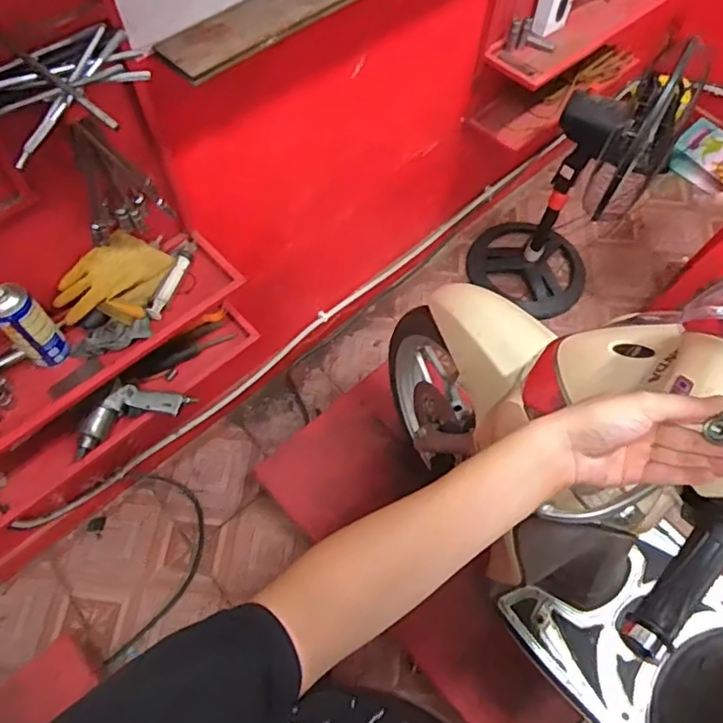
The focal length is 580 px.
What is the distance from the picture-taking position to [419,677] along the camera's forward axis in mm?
1365

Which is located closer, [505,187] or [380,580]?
[380,580]

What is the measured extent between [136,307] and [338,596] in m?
0.723

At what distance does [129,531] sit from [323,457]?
536 millimetres

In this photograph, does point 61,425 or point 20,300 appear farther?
point 61,425

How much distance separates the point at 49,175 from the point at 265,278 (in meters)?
0.608

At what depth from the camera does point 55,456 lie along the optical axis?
3.461 feet

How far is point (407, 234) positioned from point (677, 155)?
1.083m

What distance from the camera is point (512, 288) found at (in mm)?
1860

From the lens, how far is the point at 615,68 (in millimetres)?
1626

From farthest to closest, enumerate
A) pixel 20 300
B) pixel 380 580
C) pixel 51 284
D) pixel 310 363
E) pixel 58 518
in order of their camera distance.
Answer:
1. pixel 310 363
2. pixel 58 518
3. pixel 51 284
4. pixel 20 300
5. pixel 380 580

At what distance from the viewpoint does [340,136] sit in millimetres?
1232

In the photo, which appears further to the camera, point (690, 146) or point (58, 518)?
point (690, 146)

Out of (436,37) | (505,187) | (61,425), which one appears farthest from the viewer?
(505,187)

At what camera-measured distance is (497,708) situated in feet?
4.099

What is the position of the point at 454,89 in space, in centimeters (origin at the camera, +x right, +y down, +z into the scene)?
(22.7, -66.2, 140.6)

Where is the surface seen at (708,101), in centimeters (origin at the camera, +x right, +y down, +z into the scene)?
(119.9, -89.9, 199.2)

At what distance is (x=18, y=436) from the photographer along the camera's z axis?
0.887 meters

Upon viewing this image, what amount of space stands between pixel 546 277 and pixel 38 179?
4.816ft

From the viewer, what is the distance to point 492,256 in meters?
1.856

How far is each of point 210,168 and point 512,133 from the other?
2.736ft

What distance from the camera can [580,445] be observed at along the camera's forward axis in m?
0.437

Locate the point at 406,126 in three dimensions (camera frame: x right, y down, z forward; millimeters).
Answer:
(107, -561, 1377)
